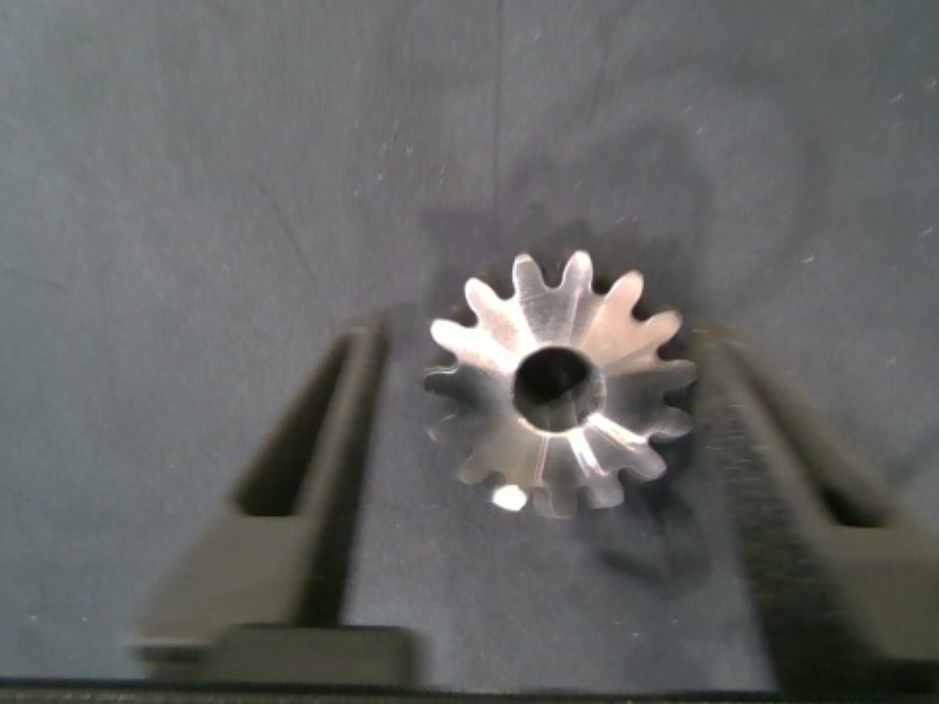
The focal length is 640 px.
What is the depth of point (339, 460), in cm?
8.6
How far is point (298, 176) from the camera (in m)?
0.145
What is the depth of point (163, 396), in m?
0.157
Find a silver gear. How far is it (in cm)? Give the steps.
Position in the image: (576, 409)
Edges: (425, 384), (689, 384)
Apparent size = 689 - 425 = 264 px
Physical size ≈ 5.6 cm
Depth = focal length × physical size / apparent size = 640 × 5.6 / 264 = 13.6 cm
